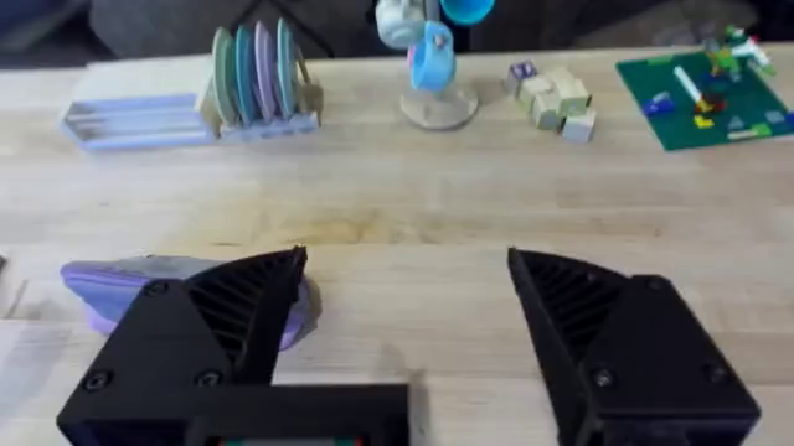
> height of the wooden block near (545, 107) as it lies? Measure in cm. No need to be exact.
As it sits, the wooden block near (545, 107) is 3 centimeters tall.
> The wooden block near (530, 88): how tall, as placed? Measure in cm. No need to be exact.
As it sits, the wooden block near (530, 88) is 3 centimeters tall.
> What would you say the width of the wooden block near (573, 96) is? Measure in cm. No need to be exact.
The breadth of the wooden block near (573, 96) is about 3 centimeters.
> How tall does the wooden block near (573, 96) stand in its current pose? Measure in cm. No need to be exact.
The wooden block near (573, 96) rises 6 centimeters from the table.
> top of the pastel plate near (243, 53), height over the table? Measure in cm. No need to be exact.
The top of the pastel plate near (243, 53) is 12 centimeters above the table.
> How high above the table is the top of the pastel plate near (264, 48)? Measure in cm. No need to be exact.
The top of the pastel plate near (264, 48) is 12 centimeters above the table.
